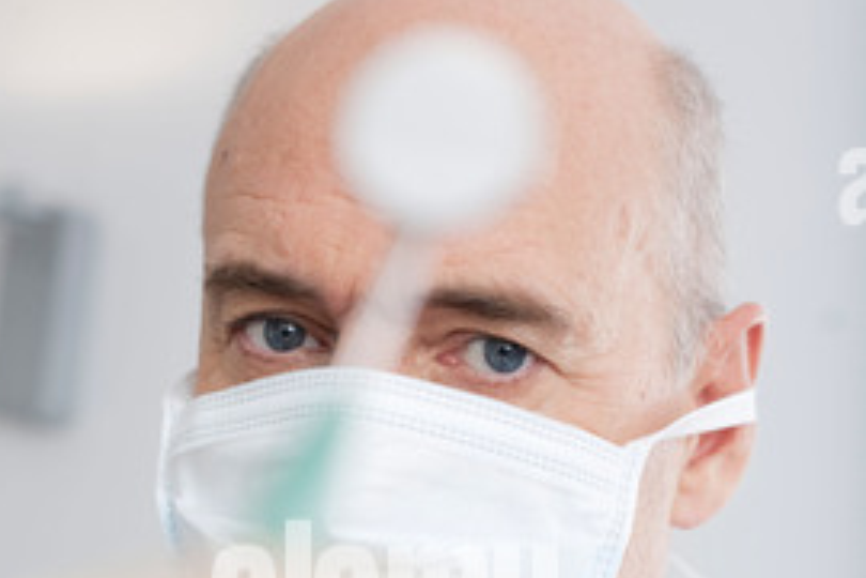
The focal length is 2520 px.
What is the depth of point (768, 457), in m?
0.941
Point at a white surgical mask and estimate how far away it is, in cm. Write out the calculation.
Position in the image: (428, 483)
Opposite edges: (165, 431), (633, 515)
Span in the image = √((633 - 165)² + (515 - 431)²) = 475 px
Physical span ≈ 15.0 cm
Distance = focal length · physical span / span in the image = 2520 · 15.0 / 475 = 79.6 cm
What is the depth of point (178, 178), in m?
1.027
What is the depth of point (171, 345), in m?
1.020
